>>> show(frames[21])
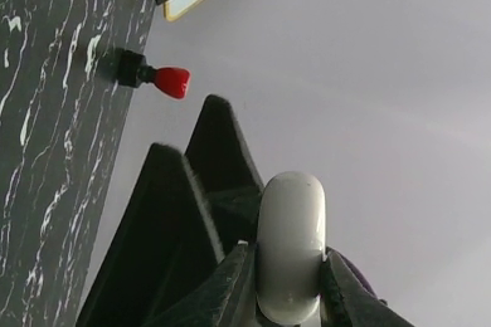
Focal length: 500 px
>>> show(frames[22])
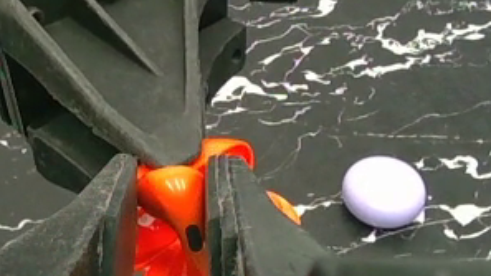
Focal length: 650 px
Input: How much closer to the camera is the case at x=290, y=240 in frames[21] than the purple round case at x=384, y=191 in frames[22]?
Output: 24.9 centimetres
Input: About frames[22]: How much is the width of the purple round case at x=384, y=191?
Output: 4.9 centimetres
